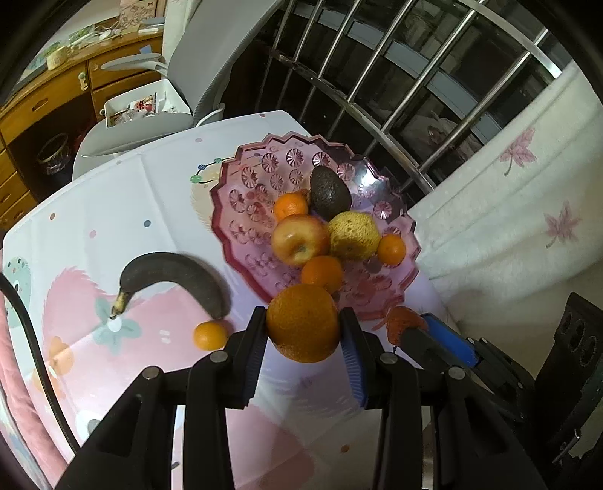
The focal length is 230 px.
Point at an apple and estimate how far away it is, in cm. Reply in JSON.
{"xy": [300, 237], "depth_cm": 24.4}
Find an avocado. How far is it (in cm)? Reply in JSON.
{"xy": [329, 194], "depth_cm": 29.9}
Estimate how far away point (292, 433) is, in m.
0.214
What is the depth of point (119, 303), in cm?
20.3
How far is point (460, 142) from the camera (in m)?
0.314
